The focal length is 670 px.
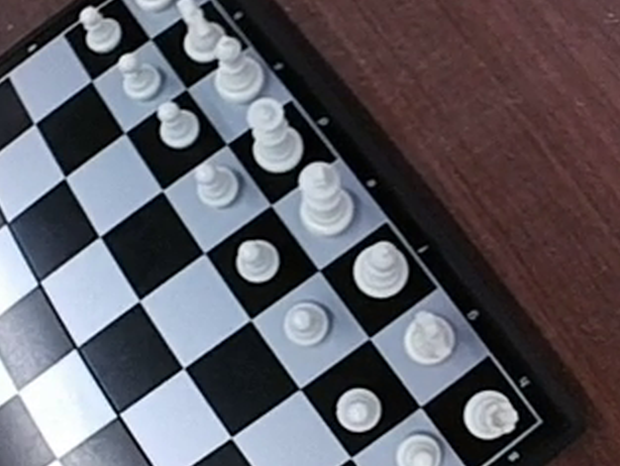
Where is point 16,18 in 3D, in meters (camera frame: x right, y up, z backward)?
(-0.150, 0.109, -0.310)

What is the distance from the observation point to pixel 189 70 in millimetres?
276

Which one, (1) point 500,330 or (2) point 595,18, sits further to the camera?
(2) point 595,18

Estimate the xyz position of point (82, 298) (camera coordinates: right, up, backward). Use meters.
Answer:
(-0.091, -0.026, -0.257)

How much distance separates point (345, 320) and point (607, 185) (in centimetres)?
12.6

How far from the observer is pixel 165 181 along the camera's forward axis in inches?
10.43

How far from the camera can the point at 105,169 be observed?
268mm

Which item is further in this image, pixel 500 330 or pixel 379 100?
pixel 379 100

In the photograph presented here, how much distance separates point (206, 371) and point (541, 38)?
20.4 cm

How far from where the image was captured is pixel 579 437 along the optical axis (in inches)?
9.05

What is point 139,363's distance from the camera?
0.249 m

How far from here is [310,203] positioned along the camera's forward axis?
22.9 cm

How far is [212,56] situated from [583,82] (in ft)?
0.532

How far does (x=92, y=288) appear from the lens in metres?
0.257

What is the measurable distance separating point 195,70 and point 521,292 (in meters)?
0.163

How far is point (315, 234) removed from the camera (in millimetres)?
254

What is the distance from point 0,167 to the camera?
273mm

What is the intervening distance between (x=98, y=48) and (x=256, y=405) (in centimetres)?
16.6

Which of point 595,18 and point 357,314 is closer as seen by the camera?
point 357,314

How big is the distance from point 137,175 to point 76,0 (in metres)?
0.097

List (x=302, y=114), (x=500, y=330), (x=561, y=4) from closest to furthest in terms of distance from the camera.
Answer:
(x=500, y=330) < (x=302, y=114) < (x=561, y=4)

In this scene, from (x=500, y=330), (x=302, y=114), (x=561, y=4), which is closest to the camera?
(x=500, y=330)

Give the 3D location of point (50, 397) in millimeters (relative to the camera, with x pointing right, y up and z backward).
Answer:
(-103, -65, -249)
